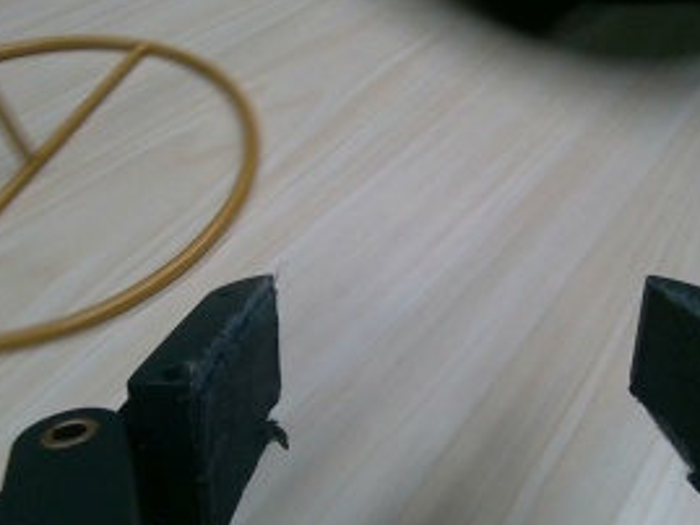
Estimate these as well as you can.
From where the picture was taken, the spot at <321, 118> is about 23.9 cm away.
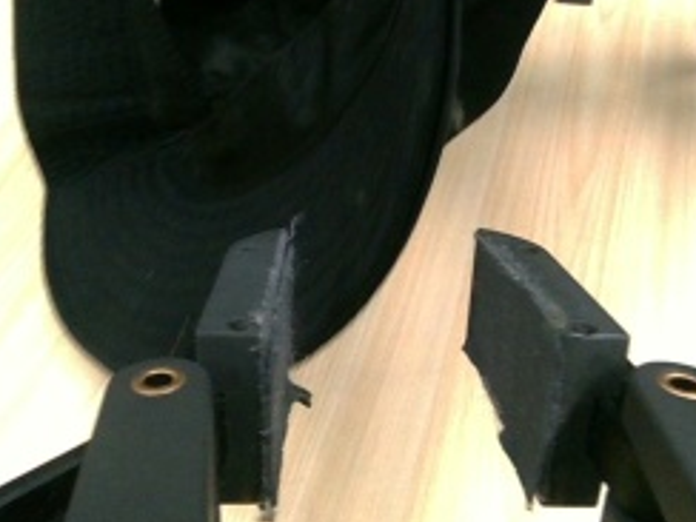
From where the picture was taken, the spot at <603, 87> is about 32.9 cm away.
